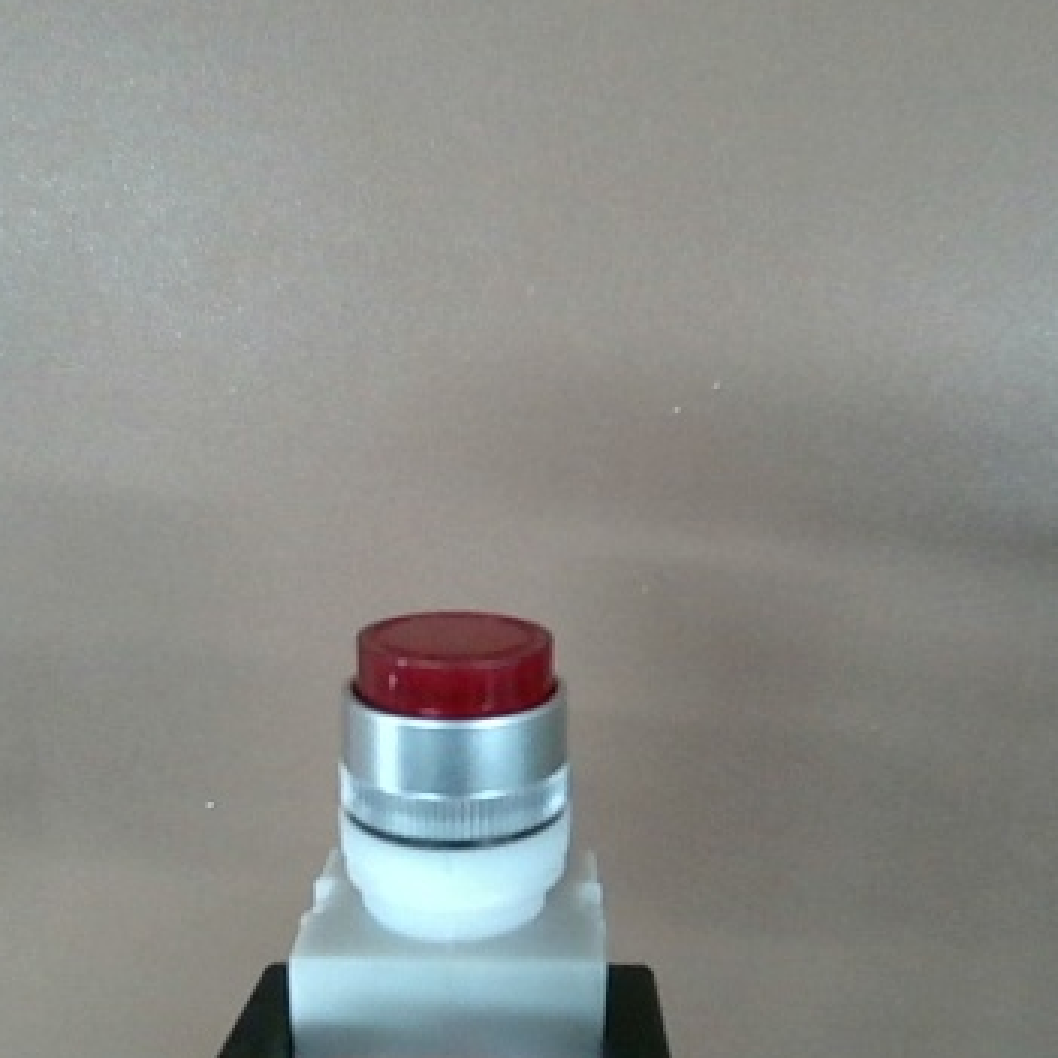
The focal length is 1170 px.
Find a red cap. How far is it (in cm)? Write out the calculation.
Pixel: (429, 664)
Endpoints: (357, 666), (553, 666)
Size in the image = 553 - 357 = 196 px
Real size ≈ 2.3 cm
Distance from the camera = focal length · real size / size in the image = 1170 · 2.3 / 196 = 13.7 cm
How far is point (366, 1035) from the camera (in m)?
0.136
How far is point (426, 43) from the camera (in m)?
0.231
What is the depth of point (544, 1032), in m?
0.137
